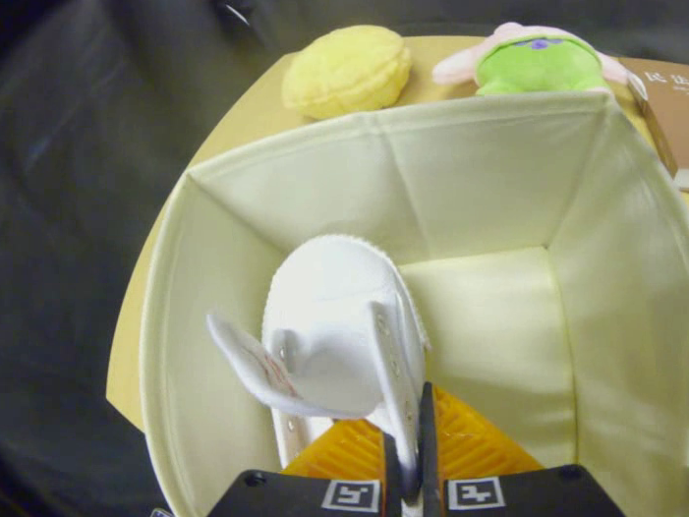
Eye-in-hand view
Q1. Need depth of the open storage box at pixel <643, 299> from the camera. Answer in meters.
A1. 0.087 m

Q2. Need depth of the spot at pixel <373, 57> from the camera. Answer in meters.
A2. 0.290 m

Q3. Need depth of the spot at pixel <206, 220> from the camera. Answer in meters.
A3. 0.161 m

